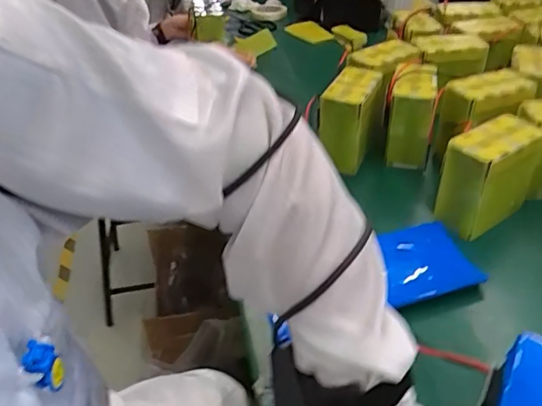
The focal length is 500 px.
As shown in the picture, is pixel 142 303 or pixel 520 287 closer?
pixel 520 287

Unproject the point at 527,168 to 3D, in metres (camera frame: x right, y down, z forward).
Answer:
(0.404, -0.055, 0.771)

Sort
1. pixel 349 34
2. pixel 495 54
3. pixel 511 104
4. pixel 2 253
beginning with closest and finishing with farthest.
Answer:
1. pixel 2 253
2. pixel 511 104
3. pixel 495 54
4. pixel 349 34

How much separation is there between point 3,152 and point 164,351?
963mm

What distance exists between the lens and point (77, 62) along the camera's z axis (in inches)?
10.09

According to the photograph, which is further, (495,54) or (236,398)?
(495,54)

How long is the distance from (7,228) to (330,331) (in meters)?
0.205

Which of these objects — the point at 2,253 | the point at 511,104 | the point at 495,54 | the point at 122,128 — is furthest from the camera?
the point at 495,54

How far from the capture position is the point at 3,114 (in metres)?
0.226

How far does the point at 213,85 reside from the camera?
0.998ft

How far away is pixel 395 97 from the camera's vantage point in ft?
2.734

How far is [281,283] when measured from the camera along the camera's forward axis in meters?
0.339

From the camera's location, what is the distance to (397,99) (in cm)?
83.2

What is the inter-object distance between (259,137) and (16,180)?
0.140 meters

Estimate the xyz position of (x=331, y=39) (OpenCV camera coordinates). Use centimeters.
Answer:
(16.9, -45.5, 137.9)

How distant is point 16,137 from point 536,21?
1.186 meters

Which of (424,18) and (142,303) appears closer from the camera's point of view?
(424,18)

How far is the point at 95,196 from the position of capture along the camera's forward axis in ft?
0.845

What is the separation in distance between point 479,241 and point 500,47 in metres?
0.517

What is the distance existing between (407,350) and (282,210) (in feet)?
0.421

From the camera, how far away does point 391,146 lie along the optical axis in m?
0.881

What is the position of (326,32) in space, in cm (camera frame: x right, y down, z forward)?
(15.6, -47.9, 138.7)

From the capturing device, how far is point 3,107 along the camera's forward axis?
227 mm
